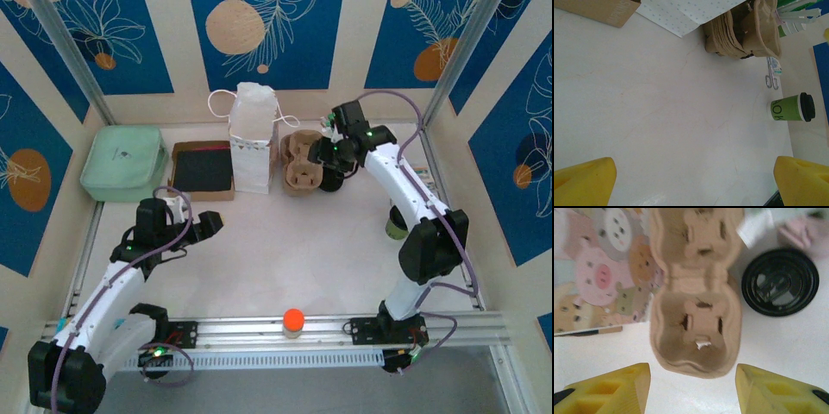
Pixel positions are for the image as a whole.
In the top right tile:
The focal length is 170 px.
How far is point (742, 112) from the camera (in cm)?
43.7
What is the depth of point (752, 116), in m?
0.475
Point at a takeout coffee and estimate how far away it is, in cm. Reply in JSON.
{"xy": [790, 107], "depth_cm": 49.8}
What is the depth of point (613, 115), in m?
0.209
